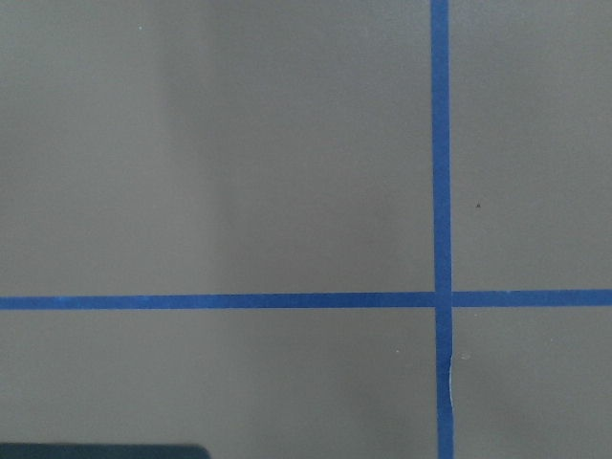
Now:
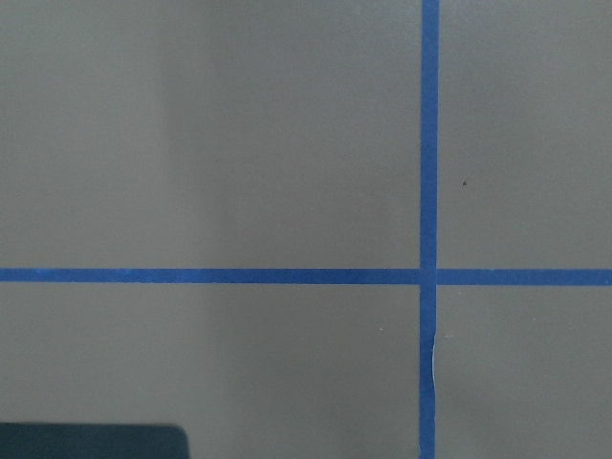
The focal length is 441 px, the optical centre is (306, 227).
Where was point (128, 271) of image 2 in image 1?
[146, 297]
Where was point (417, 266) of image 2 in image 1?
[432, 289]
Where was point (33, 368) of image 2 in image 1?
[59, 392]
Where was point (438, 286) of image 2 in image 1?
[453, 308]
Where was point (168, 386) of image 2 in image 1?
[190, 408]
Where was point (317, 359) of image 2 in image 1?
[335, 381]
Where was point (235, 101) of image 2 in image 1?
[245, 129]
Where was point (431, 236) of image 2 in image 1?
[446, 259]
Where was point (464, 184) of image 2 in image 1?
[478, 206]
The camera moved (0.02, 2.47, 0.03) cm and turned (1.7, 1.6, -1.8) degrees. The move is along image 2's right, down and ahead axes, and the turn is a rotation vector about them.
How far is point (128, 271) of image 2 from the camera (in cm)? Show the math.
In image 1: (146, 297)
Lens distortion: small
Without the rotation = (146, 297) rotated by (-1.7, -1.6, 1.8) degrees = (129, 306)
Disparity in y = 306 − 271 = 35 px
Pixels from centre = 306 − 227 = 79 px
Depth = (focal length × move down − pixels from centre × move ahead) ÷ disparity = (441 × 2.47 − 79 × 0.03) ÷ 35 = (1089.27 − 2.37) ÷ 35 = 1086.9 ÷ 35 = 31.1 cm
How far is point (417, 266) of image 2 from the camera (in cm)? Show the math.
In image 1: (432, 289)
Lens distortion: small
Without the rotation = (432, 289) rotated by (-1.7, -1.6, 1.8) degrees = (417, 306)
Disparity in y = 306 − 266 = 40 px
Pixels from centre = 306 − 227 = 79 px
Depth = (focal length × move down − pixels from centre × move ahead) ÷ disparity = (441 × 2.47 − 79 × 0.03) ÷ 40 = (1089.27 − 2.37) ÷ 40 = 1086.9 ÷ 40 = 27.2 cm
